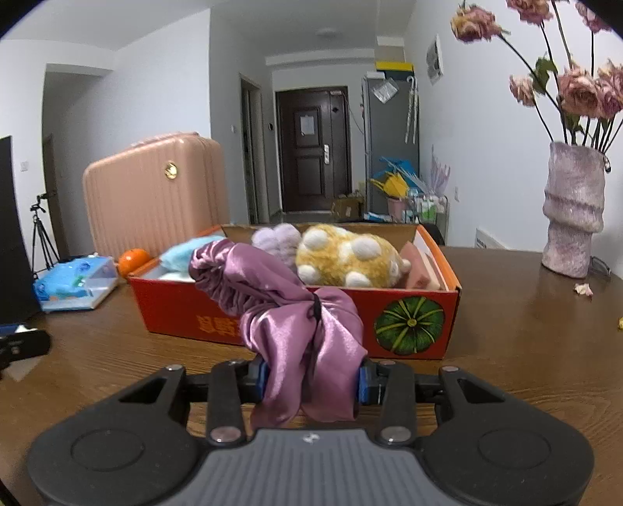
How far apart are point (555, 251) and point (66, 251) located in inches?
201.53

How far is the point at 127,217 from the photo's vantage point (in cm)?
47.4

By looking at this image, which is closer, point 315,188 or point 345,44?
point 345,44

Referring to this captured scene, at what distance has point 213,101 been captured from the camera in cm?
232.0

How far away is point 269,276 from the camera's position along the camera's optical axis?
0.118 meters

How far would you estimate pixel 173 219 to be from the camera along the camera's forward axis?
18.34 inches

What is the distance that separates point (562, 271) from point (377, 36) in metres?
3.795

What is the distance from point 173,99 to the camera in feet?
7.381

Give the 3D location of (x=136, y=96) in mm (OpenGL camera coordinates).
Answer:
(-1914, 2012, -2240)

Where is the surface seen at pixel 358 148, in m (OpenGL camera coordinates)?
(0.737, 2.130, -4.269)

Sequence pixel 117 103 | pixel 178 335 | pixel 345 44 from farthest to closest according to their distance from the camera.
pixel 345 44
pixel 117 103
pixel 178 335

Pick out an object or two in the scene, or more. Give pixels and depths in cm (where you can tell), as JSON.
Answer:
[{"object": "tripod", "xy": [41, 238]}, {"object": "box", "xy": [413, 323], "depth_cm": 22.7}, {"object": "purple satin scrunchie", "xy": [288, 315], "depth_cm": 11.3}]

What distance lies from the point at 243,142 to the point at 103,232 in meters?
3.293

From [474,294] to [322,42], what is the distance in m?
4.343

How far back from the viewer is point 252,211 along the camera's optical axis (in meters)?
3.683

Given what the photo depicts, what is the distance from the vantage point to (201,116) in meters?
2.317

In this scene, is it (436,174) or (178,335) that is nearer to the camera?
(178,335)

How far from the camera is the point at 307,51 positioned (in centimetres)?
338.8
